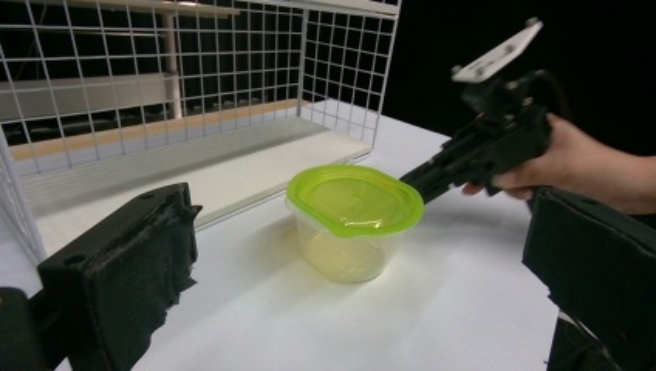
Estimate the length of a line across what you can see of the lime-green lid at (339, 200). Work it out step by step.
Actual span ~ 10.6 cm
Edges: (290, 200), (423, 200)
Span in the image = 423 - 290 = 133 px
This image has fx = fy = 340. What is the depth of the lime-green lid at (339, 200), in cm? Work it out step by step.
Distance from the camera = focal length * actual span / span in the image = 340 * 10.6 / 133 = 27.1 cm
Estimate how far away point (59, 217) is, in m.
0.268
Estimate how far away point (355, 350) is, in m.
0.214
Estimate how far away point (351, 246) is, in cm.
23.9
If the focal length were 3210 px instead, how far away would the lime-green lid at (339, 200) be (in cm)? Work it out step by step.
Distance from the camera = focal length * actual span / span in the image = 3210 * 10.6 / 133 = 255.8 cm
